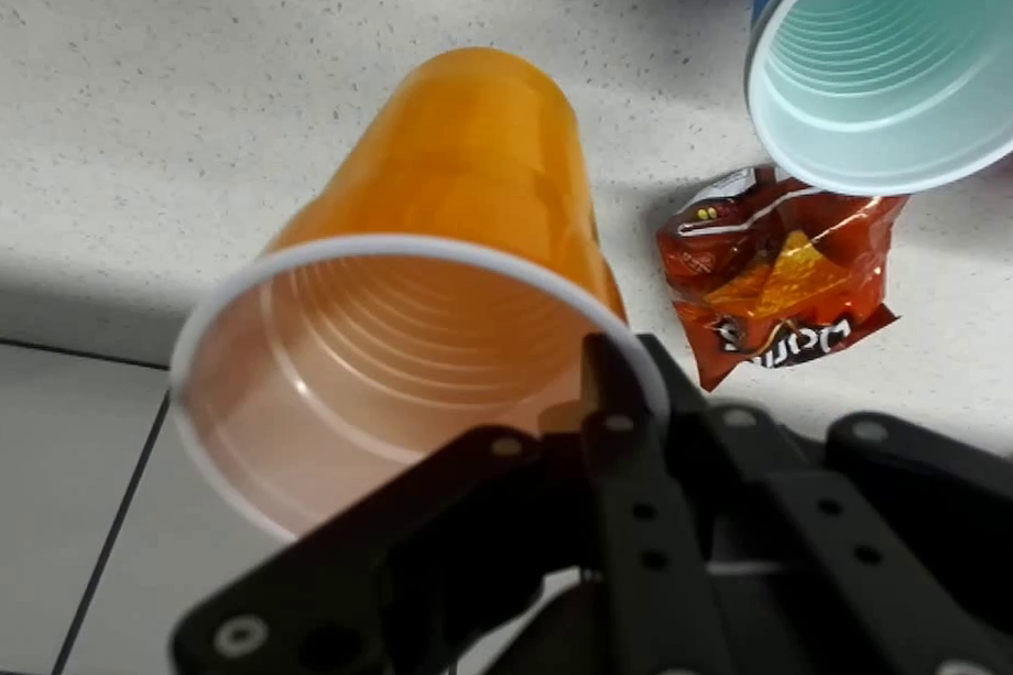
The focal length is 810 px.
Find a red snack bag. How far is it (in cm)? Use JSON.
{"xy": [783, 267], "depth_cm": 36.7}
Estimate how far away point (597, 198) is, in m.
0.414
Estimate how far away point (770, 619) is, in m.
0.088
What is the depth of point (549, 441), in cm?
13.2
